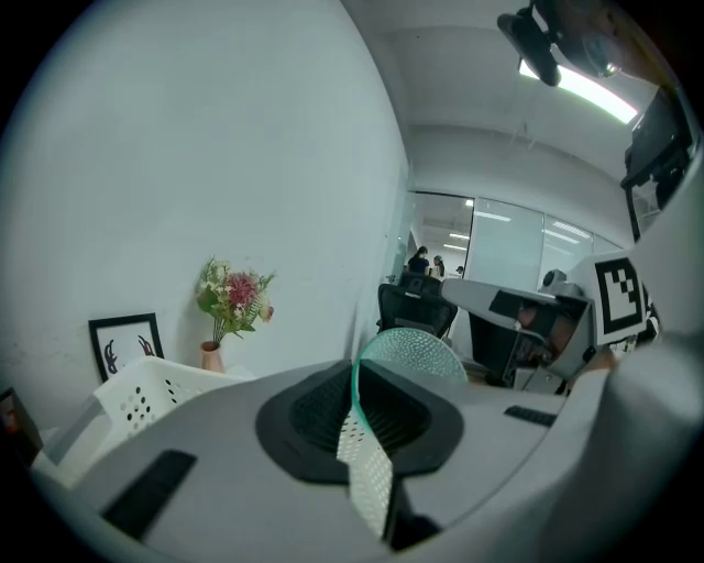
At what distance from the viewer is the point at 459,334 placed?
182.7 centimetres

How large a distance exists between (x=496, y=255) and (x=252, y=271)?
260.5cm

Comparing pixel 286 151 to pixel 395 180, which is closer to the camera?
pixel 286 151

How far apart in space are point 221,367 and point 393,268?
62.13 inches

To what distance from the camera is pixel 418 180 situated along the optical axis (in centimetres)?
210.8

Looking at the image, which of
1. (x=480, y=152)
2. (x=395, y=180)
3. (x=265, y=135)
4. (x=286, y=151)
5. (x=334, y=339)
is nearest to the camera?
(x=265, y=135)

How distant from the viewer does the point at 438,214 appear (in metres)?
2.30

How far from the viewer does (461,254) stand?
2266mm

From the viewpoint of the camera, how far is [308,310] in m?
0.66

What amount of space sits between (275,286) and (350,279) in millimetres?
511

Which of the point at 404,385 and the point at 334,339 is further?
the point at 334,339

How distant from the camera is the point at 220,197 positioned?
27.6 centimetres

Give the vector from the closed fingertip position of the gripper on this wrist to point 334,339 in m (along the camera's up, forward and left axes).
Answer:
(-0.284, 0.816, 0.117)

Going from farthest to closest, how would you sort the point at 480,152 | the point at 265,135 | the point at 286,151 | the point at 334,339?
the point at 480,152 → the point at 334,339 → the point at 286,151 → the point at 265,135

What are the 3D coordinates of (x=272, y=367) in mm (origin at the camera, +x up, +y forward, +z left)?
(-317, 530, 297)

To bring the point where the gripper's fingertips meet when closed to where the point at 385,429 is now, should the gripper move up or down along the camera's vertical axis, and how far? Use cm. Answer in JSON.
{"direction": "down", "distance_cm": 3.1}

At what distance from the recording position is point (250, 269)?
0.40m

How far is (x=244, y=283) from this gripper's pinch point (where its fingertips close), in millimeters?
255

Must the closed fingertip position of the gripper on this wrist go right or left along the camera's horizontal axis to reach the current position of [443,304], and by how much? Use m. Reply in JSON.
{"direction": "right", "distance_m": 0.481}

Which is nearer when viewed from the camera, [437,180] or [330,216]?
[330,216]

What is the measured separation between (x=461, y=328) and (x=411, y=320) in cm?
126.9

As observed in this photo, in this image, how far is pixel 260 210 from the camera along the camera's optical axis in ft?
1.23

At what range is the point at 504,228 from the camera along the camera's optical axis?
1715mm

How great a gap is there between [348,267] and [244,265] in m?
0.57

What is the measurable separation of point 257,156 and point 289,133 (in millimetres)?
140

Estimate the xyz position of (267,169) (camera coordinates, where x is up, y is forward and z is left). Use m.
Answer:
(0.290, 0.355, 0.223)

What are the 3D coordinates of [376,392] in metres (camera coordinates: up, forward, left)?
(-0.064, 0.084, -0.013)
